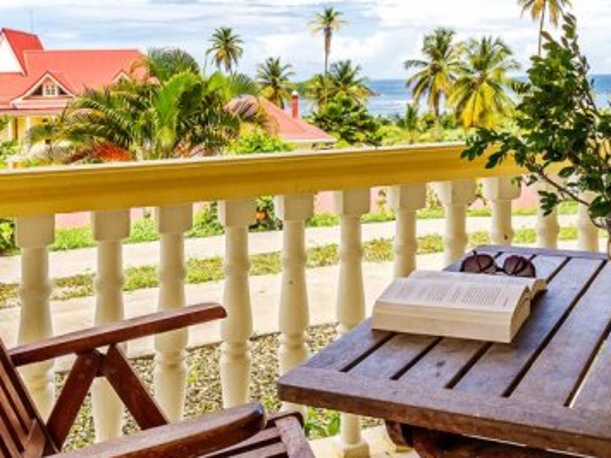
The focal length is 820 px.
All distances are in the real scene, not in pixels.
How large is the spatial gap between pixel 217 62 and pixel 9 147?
383 inches

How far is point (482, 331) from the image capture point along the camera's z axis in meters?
1.33

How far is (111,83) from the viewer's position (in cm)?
1942

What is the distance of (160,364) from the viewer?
202 centimetres

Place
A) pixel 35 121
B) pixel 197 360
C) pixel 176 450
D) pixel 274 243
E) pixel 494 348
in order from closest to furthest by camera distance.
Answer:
pixel 176 450, pixel 494 348, pixel 197 360, pixel 274 243, pixel 35 121

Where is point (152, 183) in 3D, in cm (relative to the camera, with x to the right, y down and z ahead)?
(-33, -10, 184)

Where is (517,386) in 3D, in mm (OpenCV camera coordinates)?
(301, 224, 1151)

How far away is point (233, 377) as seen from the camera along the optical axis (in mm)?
2115

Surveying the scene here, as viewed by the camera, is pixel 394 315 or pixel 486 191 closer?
pixel 394 315

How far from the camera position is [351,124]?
1104 inches

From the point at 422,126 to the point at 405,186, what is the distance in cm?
2719

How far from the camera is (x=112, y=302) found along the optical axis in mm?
1918

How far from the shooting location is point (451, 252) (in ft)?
7.72

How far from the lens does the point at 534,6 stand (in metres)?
24.3

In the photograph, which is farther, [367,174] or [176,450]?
[367,174]

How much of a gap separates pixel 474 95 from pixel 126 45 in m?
11.9

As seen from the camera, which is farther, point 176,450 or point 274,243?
point 274,243

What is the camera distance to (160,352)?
2007 mm

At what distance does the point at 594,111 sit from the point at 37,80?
22922mm

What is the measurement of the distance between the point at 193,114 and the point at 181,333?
1704 centimetres

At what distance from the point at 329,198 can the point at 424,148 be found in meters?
0.29

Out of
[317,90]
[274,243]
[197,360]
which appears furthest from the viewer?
[317,90]

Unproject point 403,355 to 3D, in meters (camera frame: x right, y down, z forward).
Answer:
(0.16, 0.20, 1.29)
